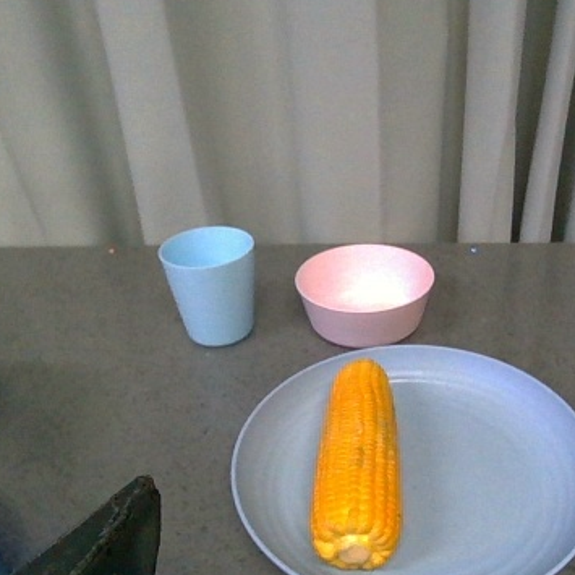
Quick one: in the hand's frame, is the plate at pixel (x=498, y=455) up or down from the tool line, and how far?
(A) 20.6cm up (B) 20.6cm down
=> B
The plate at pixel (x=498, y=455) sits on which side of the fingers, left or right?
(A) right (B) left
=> A
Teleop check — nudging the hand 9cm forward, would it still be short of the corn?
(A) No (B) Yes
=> B
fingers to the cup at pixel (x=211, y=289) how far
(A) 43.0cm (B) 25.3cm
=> A
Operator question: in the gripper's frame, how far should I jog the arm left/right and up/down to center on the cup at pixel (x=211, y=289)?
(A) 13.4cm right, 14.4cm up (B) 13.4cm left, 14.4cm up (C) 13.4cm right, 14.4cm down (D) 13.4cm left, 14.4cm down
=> D
